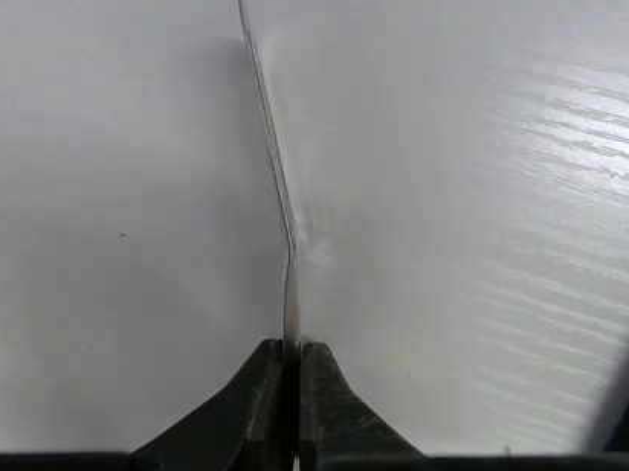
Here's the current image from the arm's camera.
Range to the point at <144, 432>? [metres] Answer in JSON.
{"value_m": 0.154}
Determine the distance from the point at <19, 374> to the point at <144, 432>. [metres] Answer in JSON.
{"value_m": 0.039}
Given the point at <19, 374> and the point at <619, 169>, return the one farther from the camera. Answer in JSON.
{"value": "point at <19, 374>"}
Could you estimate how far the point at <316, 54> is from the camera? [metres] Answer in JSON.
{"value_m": 0.144}
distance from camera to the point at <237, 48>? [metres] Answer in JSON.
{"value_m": 0.147}
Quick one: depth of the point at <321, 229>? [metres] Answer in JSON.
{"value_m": 0.145}
